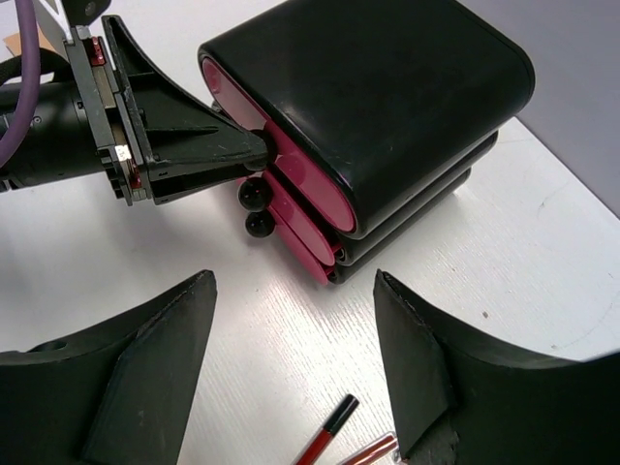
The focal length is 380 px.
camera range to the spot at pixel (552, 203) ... 450 millimeters.
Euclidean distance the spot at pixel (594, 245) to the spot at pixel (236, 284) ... 406 millimeters.
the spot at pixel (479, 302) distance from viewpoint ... 398 millimeters.
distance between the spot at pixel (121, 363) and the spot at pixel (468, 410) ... 67 millimeters.
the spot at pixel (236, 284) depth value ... 393 millimeters.
